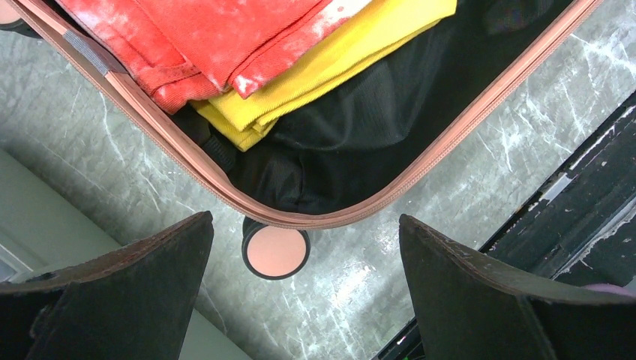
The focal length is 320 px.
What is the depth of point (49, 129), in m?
0.302
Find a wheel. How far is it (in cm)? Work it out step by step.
Location: (277, 247)
Endpoints: (242, 245), (307, 260)
Size in the image = √((307 − 242)² + (260 − 245)²) = 67 px
True size ≈ 5.3 cm
Depth = focal length × true size / size in the image = 320 × 5.3 / 67 = 25.3 cm
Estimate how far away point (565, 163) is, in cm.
30.0
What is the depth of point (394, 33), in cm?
23.3
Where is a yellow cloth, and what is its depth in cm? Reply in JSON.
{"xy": [391, 20], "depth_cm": 22.9}
